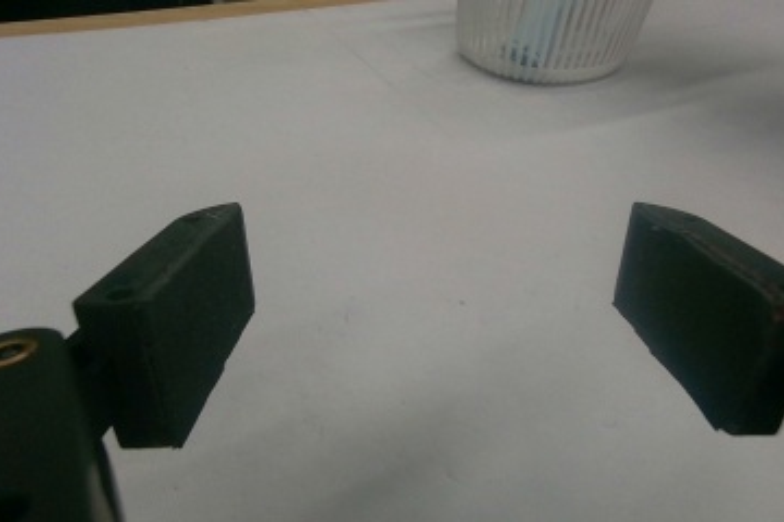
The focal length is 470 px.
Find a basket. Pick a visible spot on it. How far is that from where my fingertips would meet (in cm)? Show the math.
Where the fingertips would meet: at (434, 240), depth: about 10.8 cm
Basket: at (549, 35), depth: about 28.5 cm
Forward = object depth - fingertip depth = 28.5 - 10.8 = 17.7 cm
Right of the fingertips: about 7.8 cm
Down from the fingertips: about -13.2 cm
Distance = sqrt(forward^2 + right^2 + down^2) = sqrt(17.7^2 + 7.8^2 + (-13.2)^2) = 23.4 cm
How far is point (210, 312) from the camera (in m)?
0.08
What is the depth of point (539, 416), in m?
0.14
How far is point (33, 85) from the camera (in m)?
0.26
